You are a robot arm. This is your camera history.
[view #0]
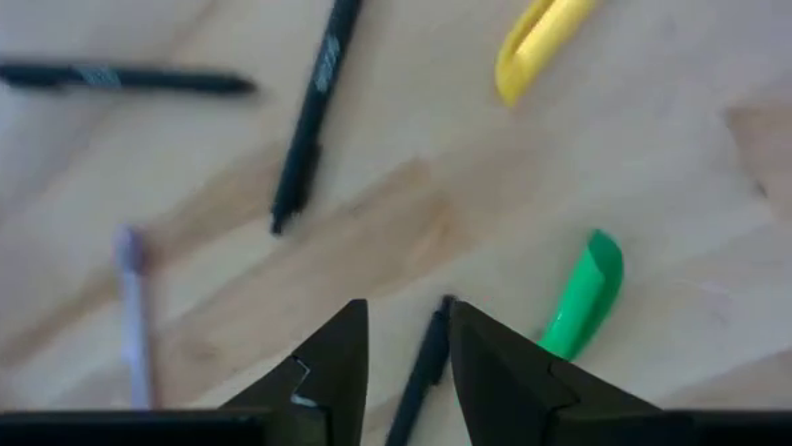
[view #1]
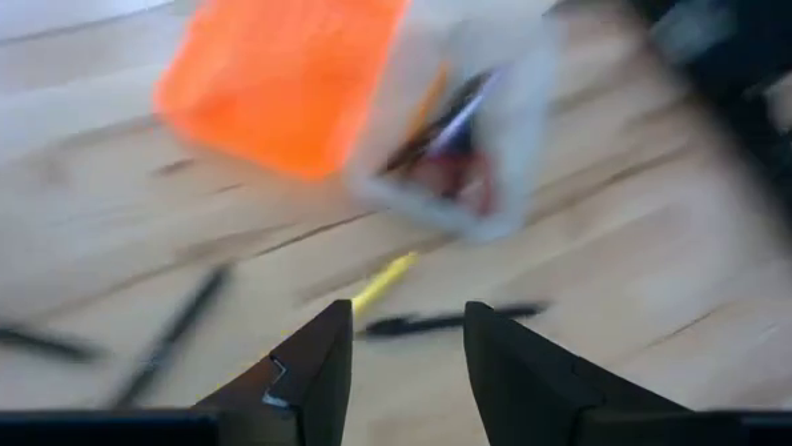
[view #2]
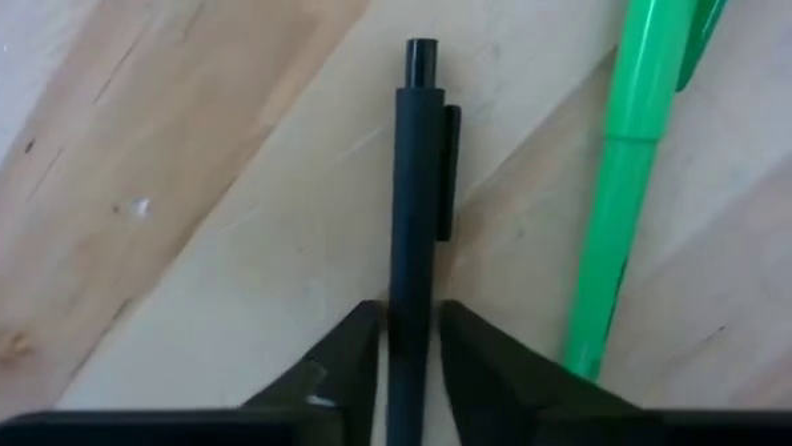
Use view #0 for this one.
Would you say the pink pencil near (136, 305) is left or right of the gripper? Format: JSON {"answer": "left"}
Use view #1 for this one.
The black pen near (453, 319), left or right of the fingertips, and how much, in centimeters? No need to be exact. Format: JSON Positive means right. {"right_cm": 5}
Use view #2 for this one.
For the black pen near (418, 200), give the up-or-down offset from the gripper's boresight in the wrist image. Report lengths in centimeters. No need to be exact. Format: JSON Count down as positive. {"down_cm": -3}
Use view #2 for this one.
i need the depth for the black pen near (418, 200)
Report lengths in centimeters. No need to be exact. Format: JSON {"answer_cm": 9}
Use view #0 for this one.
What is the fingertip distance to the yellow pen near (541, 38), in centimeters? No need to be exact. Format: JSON {"answer_cm": 13}
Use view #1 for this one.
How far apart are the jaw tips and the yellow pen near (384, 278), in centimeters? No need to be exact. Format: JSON {"answer_cm": 19}
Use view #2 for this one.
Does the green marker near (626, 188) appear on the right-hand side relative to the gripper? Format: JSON {"answer": true}
